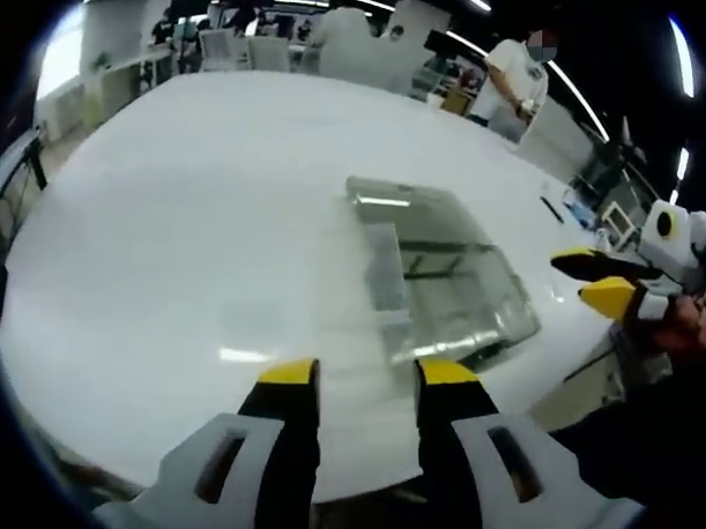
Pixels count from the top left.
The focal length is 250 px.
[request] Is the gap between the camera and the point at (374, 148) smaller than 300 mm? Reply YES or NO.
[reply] NO
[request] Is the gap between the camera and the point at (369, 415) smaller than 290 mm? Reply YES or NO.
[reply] YES
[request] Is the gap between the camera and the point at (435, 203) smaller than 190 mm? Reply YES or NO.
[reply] NO
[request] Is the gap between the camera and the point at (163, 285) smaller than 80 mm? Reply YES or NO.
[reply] NO
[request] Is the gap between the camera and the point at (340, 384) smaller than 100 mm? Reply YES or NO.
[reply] NO
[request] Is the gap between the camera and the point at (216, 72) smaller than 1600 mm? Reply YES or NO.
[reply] YES
